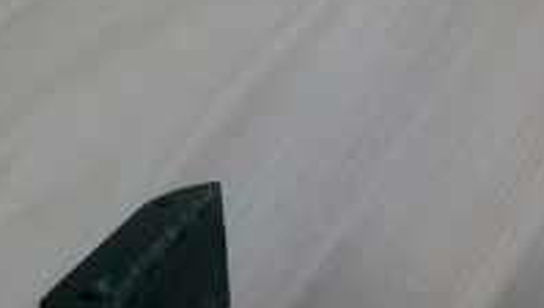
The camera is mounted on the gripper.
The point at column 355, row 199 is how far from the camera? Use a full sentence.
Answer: The point at column 355, row 199 lies at roughly 13.6 cm from the camera.
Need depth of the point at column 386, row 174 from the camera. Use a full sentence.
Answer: The depth of the point at column 386, row 174 is 13.8 cm.
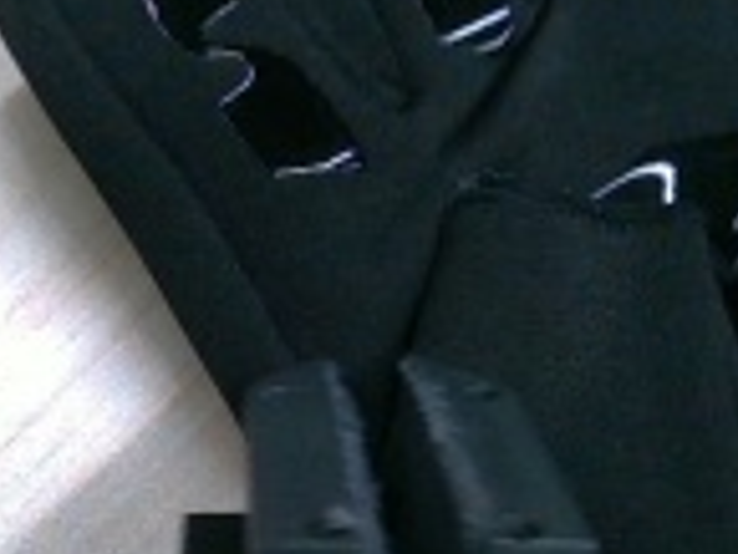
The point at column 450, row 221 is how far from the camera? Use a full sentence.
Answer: The point at column 450, row 221 lies at roughly 11.8 cm from the camera.
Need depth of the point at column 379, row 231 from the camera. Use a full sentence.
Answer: The depth of the point at column 379, row 231 is 11.5 cm.
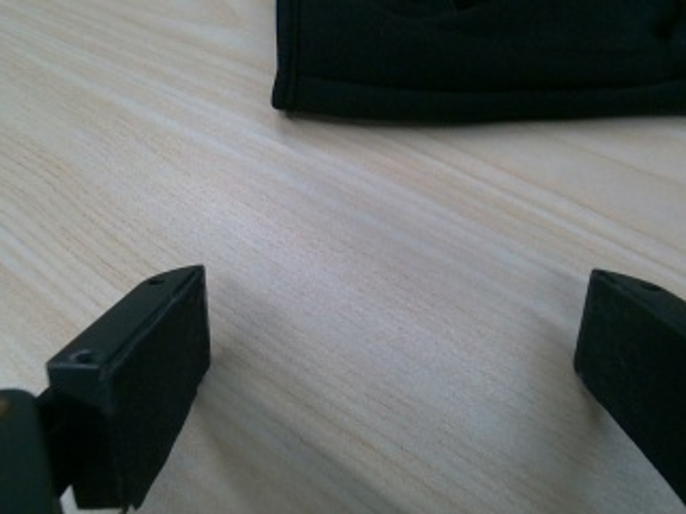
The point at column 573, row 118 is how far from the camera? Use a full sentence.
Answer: The point at column 573, row 118 lies at roughly 13.8 cm from the camera.
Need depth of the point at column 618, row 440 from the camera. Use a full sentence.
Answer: The depth of the point at column 618, row 440 is 9.6 cm.
